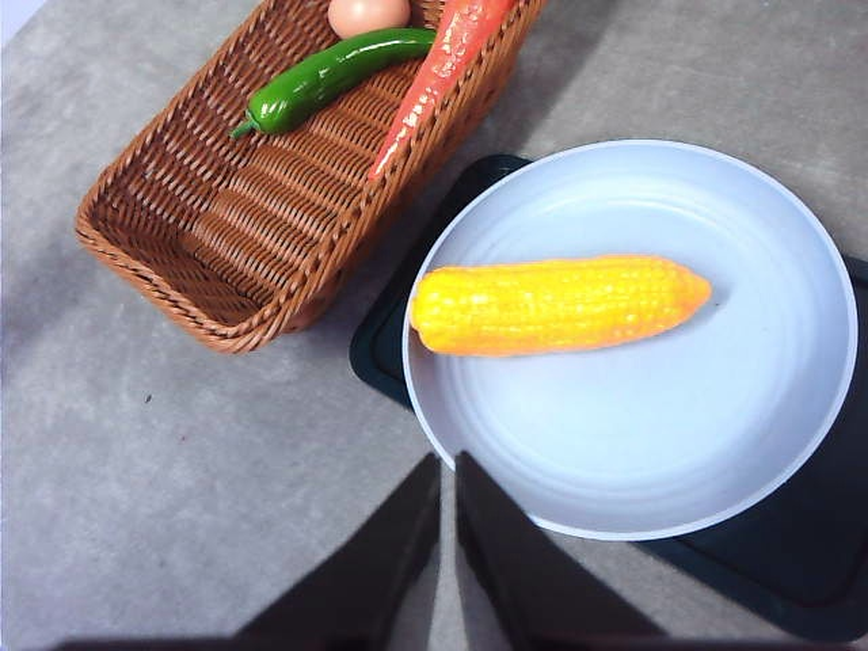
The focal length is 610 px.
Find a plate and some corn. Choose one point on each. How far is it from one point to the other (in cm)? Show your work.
Plate: at (760, 448), depth ≈ 25.3 cm
Corn: at (559, 303), depth ≈ 27.4 cm
Gap in the image plane ≈ 9.9 cm
Depth gap = 27.4 - 25.3 = 2.1 cm
Total distance = √(gap in the image plane² + depth gap²) = √(9.9² + 2.1²) = 10.1 cm
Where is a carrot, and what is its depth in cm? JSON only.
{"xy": [440, 75], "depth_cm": 35.0}
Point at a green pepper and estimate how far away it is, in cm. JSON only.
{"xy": [331, 75], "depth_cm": 40.5}
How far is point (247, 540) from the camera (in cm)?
32.1
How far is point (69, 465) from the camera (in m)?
0.377
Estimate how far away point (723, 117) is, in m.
0.348
